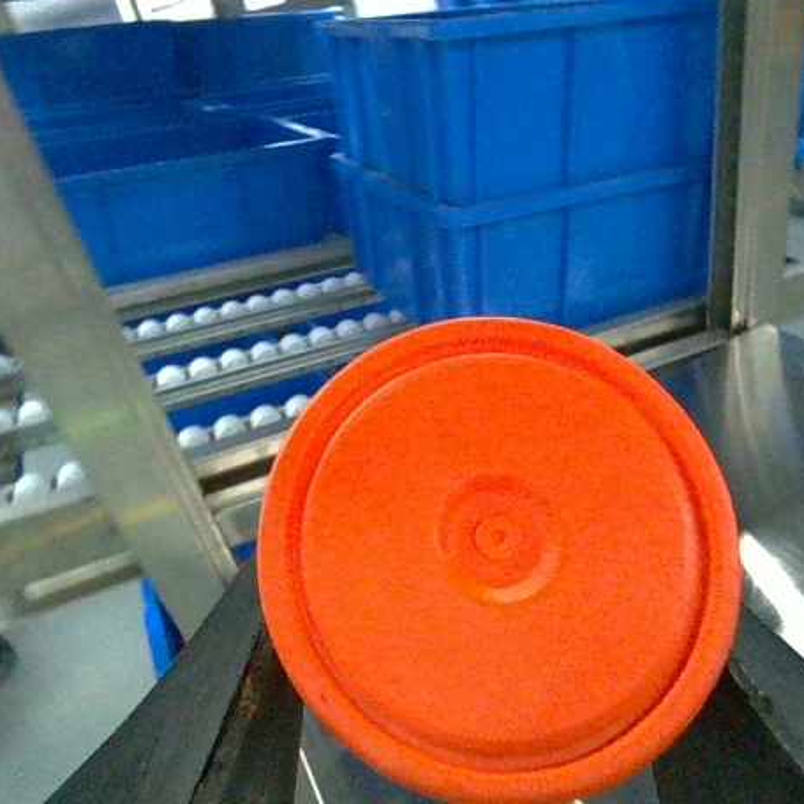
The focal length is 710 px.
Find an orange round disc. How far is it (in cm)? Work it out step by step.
Pixel: (499, 565)
Endpoints: (260, 560), (737, 560)
Apparent size = 737 - 260 = 477 px
Actual size ≈ 4.5 cm
Distance = focal length * actual size / apparent size = 710 * 4.5 / 477 = 6.7 cm
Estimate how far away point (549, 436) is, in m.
0.068
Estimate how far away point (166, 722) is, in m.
0.065
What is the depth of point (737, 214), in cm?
68.4
